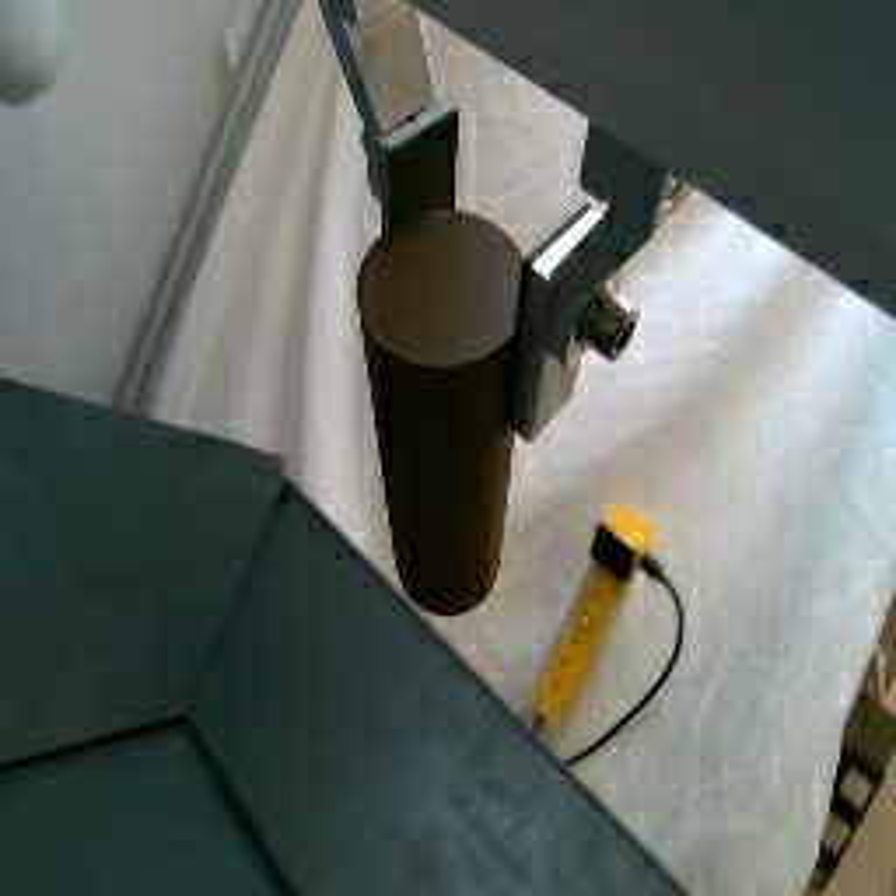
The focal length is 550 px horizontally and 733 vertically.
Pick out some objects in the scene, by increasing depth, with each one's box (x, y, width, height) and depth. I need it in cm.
1. yellow power strip: [525, 504, 126, 228], 49.7 cm
2. dark gray bin: [0, 382, 679, 514], 51.0 cm

